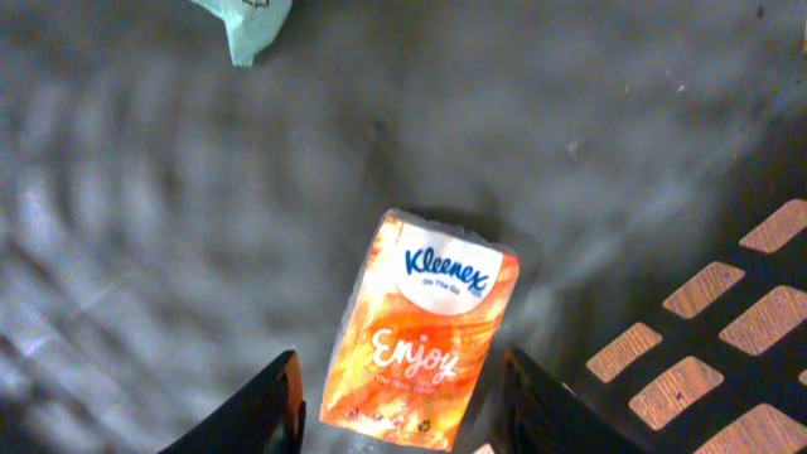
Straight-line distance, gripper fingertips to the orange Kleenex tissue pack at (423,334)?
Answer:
About 0.038 meters
